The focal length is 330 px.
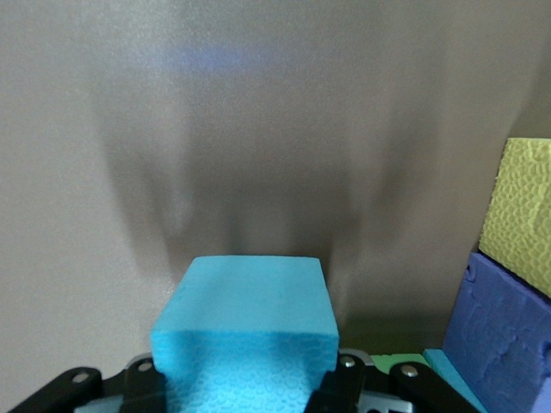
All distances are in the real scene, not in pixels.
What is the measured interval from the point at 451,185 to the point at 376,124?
0.164 ft

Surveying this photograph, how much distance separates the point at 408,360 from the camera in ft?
0.619

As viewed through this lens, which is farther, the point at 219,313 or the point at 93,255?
the point at 93,255

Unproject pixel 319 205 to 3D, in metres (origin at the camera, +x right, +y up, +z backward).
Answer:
(0.020, 0.001, -0.158)

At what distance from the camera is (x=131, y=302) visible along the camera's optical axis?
0.163 metres

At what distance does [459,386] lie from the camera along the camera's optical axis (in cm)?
16.9

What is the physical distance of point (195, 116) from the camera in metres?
0.139

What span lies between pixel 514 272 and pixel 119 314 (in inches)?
7.38

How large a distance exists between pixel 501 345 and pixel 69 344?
207 millimetres

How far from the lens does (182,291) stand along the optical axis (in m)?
0.123

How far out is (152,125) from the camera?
13.8 cm

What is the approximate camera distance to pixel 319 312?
11.0cm

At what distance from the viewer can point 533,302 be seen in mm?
134

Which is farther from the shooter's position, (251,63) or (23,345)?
(23,345)

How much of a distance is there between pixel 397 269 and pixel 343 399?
0.099 meters

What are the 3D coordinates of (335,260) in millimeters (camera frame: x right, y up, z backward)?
(29, -26, -168)

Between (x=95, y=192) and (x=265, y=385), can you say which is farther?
(x=95, y=192)
